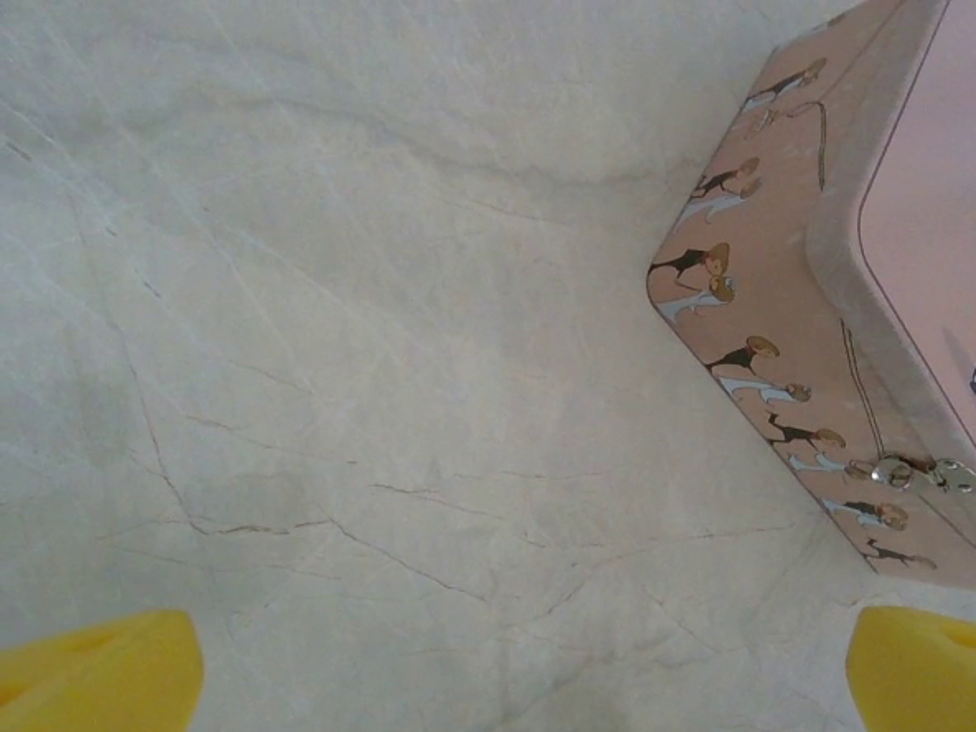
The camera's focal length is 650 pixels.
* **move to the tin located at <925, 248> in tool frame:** right: 14 centimetres, then up: 2 centimetres, then forward: 15 centimetres
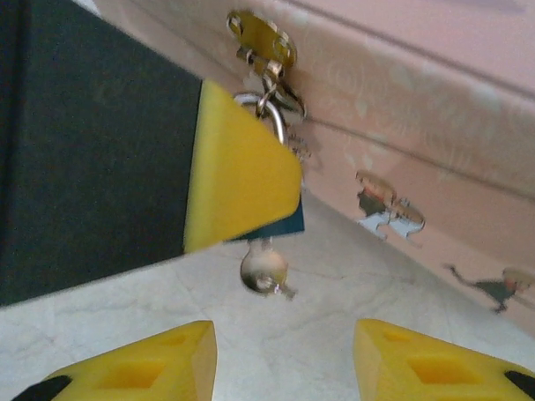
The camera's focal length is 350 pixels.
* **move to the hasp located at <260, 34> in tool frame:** left: 1 centimetre, then up: 7 centimetres, then forward: 3 centimetres
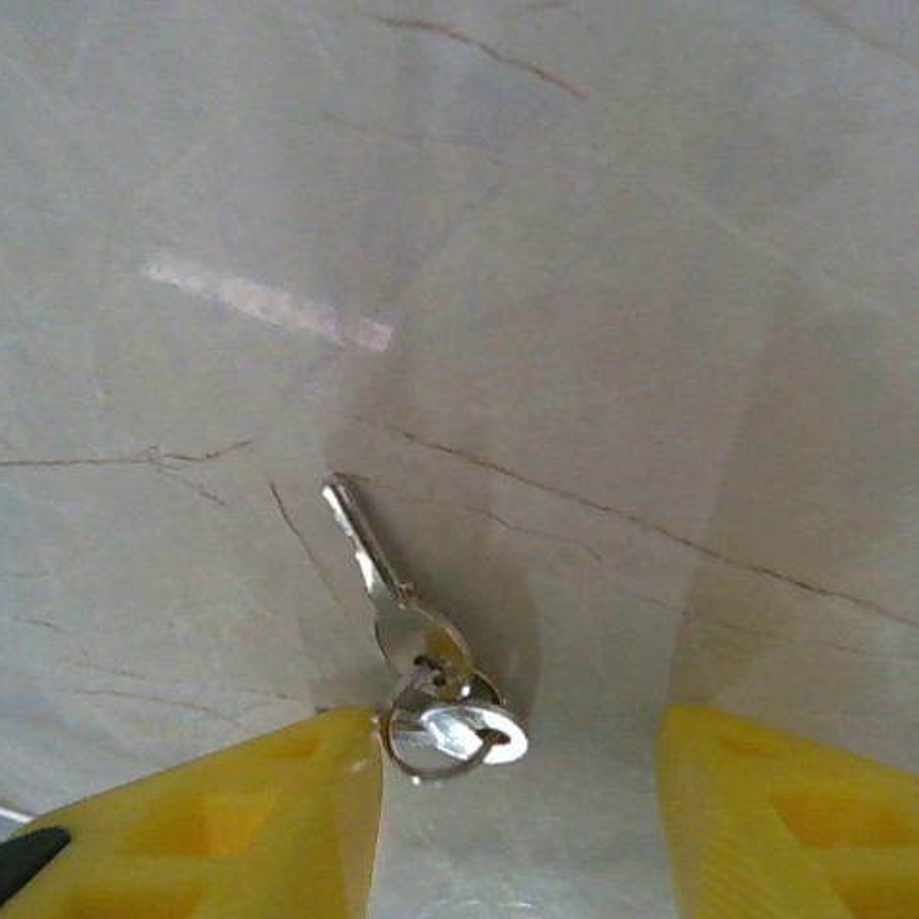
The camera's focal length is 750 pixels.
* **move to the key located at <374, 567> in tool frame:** left: 2 centimetres, then up: 2 centimetres, then forward: 0 centimetres
